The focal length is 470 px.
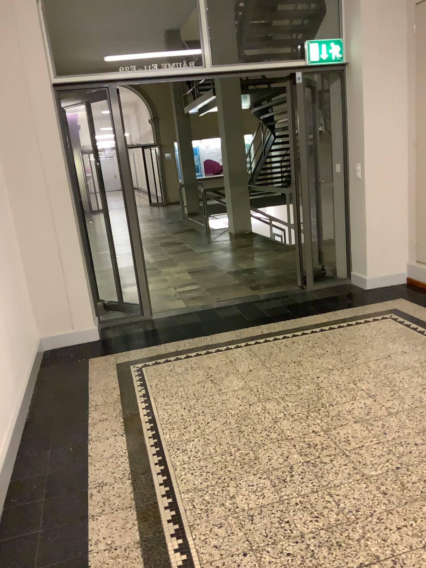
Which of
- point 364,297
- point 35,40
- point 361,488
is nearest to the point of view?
point 361,488

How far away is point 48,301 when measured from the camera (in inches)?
156

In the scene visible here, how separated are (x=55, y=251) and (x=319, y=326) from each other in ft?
7.43

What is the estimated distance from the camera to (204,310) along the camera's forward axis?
4520 mm

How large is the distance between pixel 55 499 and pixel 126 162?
294 centimetres

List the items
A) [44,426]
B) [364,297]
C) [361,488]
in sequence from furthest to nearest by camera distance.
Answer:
[364,297] → [44,426] → [361,488]

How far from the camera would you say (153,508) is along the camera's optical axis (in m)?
2.02

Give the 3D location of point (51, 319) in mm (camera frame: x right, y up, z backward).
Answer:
(-1370, -355, -4008)

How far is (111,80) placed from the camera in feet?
13.1

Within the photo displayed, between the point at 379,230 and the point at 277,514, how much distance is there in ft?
11.0

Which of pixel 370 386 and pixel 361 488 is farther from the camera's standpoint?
pixel 370 386

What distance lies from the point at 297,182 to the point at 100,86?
6.77 ft

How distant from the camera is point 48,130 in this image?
366cm

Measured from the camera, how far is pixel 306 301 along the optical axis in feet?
14.7

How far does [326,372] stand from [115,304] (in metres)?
2.55

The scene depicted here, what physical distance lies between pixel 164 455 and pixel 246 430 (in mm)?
454

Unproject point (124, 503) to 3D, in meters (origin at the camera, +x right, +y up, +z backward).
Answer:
(-0.38, -0.99, -2.06)

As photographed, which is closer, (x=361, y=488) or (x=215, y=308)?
(x=361, y=488)

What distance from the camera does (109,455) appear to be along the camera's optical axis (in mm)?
2420

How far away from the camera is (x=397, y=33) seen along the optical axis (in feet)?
13.8

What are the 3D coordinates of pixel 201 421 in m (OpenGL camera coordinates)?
(-0.06, -0.81, -2.65)

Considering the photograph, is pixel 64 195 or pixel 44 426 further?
pixel 64 195

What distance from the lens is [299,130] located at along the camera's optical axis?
461 cm
